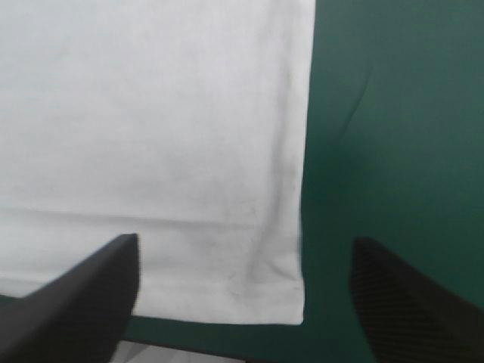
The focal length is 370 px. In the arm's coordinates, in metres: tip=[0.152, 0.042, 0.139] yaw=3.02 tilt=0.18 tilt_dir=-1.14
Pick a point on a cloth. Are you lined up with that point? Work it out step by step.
Cloth: at (153, 115)
Going straight down, the gripper lands at: (256, 199)
Gap right in the picture ≈ -0.051 m
Gap up in the picture ≈ 0.041 m
Picture right, in the arm's axes = (cos(yaw), sin(yaw)) = (cos(3.02), sin(3.02)) = (-0.993, 0.121)
Picture up, in the arm's axes = (-sin(yaw), cos(yaw)) = (-0.121, -0.993)
Move = gap right × picture right + gap up × picture up = -0.051 × (-0.993, 0.121) + 0.041 × (-0.121, -0.993) = (0.046, -0.047) m
Target = tip + move = (0.152, 0.042) + (0.046, -0.047) = (0.198, -0.005) m
Distance to move = √(0.046² + (-0.047)²) = 0.066 m
Lined up (within 0.02 m)? 0.066 ≥ 0.02, so no
